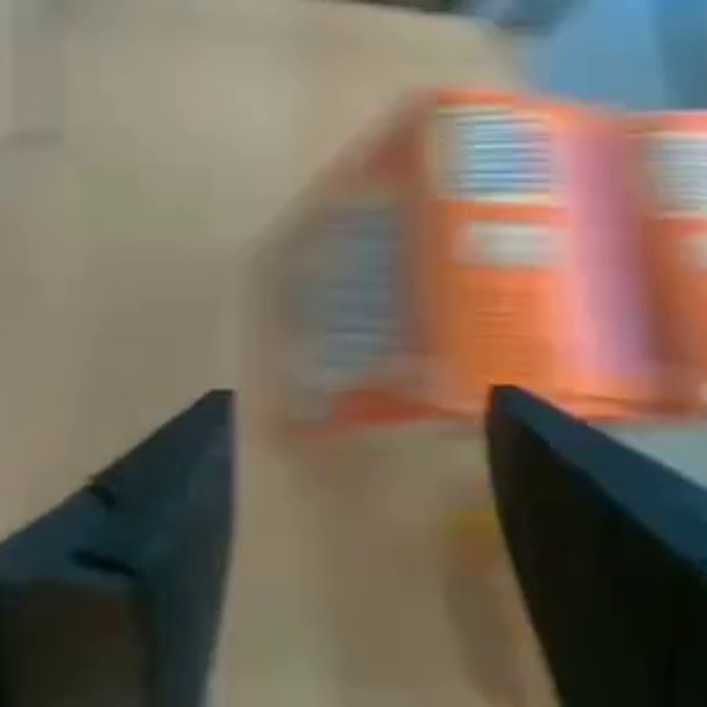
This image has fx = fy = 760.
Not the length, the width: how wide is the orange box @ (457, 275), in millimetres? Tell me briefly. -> The orange box @ (457, 275) is approximately 75 mm in width.
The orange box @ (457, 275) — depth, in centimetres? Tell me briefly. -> From where the picture was taken, the orange box @ (457, 275) is about 16.4 cm away.
